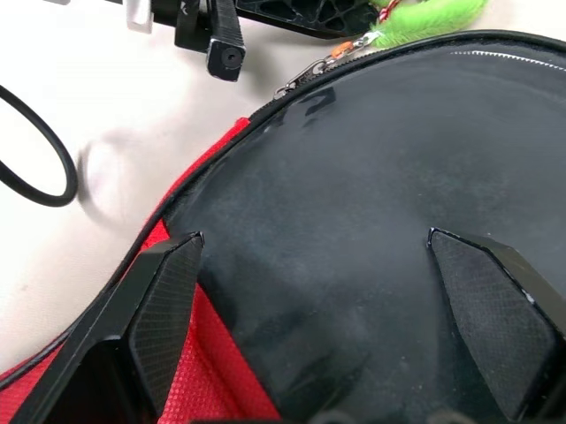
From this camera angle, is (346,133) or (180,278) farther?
(346,133)

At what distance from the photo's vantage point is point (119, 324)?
0.060m

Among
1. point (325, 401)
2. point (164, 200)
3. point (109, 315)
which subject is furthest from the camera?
point (164, 200)

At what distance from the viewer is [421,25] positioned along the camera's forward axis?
165 millimetres

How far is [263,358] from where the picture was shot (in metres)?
0.096

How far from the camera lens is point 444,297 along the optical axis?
9.9cm

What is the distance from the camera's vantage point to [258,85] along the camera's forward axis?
17.1cm

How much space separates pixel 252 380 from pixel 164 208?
0.063 metres

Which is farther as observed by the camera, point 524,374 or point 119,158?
point 119,158

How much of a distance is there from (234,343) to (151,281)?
0.037 metres

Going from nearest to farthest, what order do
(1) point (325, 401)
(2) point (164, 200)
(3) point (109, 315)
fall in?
(3) point (109, 315), (1) point (325, 401), (2) point (164, 200)

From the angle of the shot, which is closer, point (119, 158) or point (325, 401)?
point (325, 401)

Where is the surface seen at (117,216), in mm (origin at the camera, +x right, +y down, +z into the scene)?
(-69, 2, 150)

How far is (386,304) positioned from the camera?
0.100 m

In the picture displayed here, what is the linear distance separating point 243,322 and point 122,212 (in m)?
0.082

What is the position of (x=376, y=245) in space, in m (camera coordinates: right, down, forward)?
(0.031, 0.010, 0.109)

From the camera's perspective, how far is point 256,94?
0.169m

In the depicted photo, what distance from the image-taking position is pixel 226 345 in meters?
0.095

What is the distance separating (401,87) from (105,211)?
0.432ft

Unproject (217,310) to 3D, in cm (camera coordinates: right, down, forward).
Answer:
(-1.8, 2.9, 10.4)

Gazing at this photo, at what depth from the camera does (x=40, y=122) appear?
0.546 ft

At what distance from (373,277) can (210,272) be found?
50 millimetres
